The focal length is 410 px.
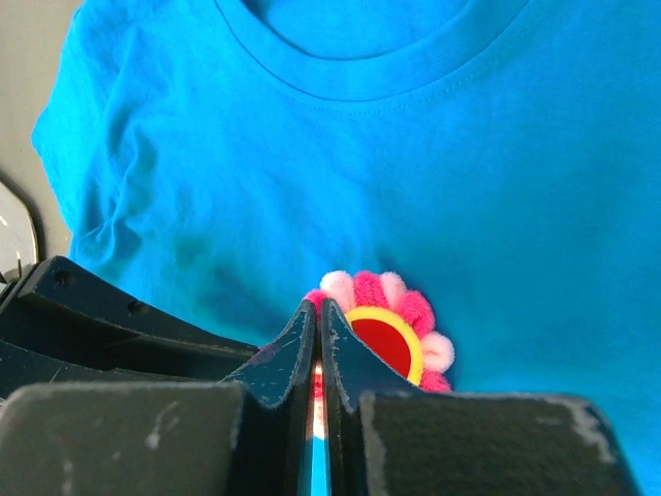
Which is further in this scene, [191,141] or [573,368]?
[191,141]

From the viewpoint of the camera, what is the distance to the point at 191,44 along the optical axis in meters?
0.209

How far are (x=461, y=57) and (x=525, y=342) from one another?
99mm

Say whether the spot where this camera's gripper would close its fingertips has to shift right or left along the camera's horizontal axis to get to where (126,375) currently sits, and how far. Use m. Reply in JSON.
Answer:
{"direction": "left", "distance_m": 0.082}

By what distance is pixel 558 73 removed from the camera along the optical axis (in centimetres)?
11.8

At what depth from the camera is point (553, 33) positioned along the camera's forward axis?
11.6 centimetres

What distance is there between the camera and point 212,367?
7.53 inches

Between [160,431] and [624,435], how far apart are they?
148mm

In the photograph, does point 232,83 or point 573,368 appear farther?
point 232,83

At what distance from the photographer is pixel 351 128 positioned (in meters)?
0.164

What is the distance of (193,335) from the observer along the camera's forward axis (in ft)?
0.616

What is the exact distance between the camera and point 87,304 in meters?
0.176

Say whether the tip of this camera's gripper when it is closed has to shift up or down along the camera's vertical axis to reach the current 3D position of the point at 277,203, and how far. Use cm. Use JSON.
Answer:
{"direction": "up", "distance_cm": 4.4}

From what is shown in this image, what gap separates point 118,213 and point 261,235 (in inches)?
5.18

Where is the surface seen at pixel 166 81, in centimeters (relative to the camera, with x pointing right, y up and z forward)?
(-9.2, 9.6, 22.7)

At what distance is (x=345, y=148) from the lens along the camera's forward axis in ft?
0.551

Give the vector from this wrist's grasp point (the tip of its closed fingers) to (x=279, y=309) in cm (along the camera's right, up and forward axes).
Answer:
(-2.3, -1.0, 6.4)

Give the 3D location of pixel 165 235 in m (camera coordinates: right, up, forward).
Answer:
(-0.107, 0.011, 0.261)

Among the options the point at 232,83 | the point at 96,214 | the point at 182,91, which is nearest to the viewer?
the point at 232,83

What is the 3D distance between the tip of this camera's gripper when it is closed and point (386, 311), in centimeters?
2.6

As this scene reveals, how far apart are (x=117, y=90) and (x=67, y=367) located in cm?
17.1

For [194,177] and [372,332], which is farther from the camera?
[194,177]

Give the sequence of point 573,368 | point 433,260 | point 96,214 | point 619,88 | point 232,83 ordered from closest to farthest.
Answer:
point 619,88 → point 573,368 → point 433,260 → point 232,83 → point 96,214

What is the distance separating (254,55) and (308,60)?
1.19 inches

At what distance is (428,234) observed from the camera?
6.05 inches

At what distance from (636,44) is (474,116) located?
0.045 meters

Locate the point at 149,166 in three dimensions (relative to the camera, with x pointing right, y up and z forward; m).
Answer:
(-0.114, 0.053, 0.254)
